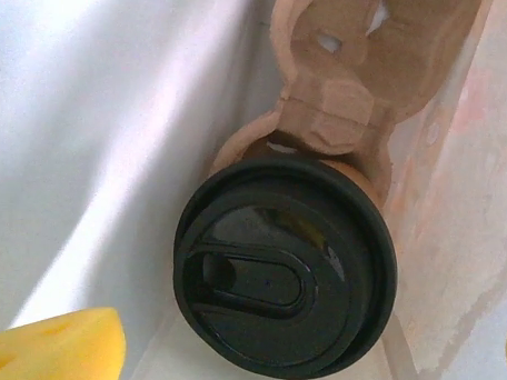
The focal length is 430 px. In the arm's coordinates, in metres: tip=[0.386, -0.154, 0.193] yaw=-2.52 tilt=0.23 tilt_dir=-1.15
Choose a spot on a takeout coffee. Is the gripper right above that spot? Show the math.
Takeout coffee: at (282, 269)
Going straight down, the gripper lands at: (307, 232)
Gap right in the picture ≈ -0.008 m
Gap up in the picture ≈ -0.015 m
Picture right, in the arm's axes = (cos(yaw), sin(yaw)) = (cos(-2.52), sin(-2.52)) = (-0.813, -0.582)
Picture up, in the arm's axes = (-sin(yaw), cos(yaw)) = (0.582, -0.813)
Move = gap right × picture right + gap up × picture up = -0.008 × (-0.813, -0.582) + (-0.015) × (0.582, -0.813) = (-0.002, 0.017) m
New position = tip + move = (0.386, -0.154) + (-0.002, 0.017) = (0.384, -0.137) m
Length of the move = √((-0.002)² + 0.017²) = 0.017 m
Lined up (within 0.02 m)? 0.017 < 0.02, so yes
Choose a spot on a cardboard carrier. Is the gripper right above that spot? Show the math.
Cardboard carrier: at (379, 18)
Going straight down, the gripper lands at: (307, 232)
Gap right in the picture ≈ 0.043 m
Gap up in the picture ≈ 0.081 m
Picture right, in the arm's axes = (cos(yaw), sin(yaw)) = (cos(-2.52), sin(-2.52)) = (-0.813, -0.582)
Picture up, in the arm's axes = (-sin(yaw), cos(yaw)) = (0.582, -0.813)
Move = gap right × picture right + gap up × picture up = 0.043 × (-0.813, -0.582) + 0.081 × (0.582, -0.813) = (0.012, -0.091) m
New position = tip + move = (0.386, -0.154) + (0.012, -0.091) = (0.398, -0.245) m
Length of the move = √(0.012² + (-0.091)²) = 0.092 m
Lined up (within 0.02 m)? 0.092 ≥ 0.02, so no
